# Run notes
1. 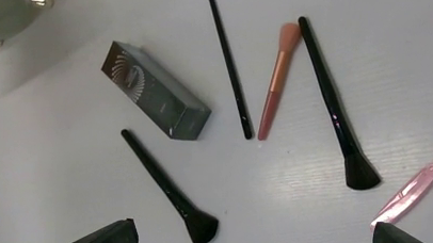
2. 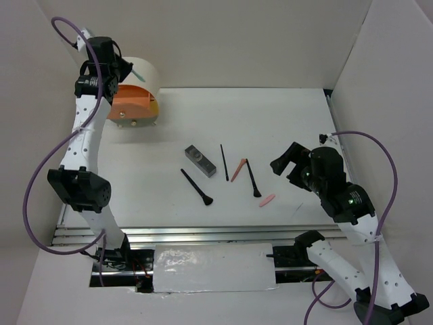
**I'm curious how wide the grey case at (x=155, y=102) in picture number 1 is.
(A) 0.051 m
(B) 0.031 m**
(A) 0.051 m

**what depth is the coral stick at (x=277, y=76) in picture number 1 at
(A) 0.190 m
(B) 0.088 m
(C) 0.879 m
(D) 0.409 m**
(D) 0.409 m

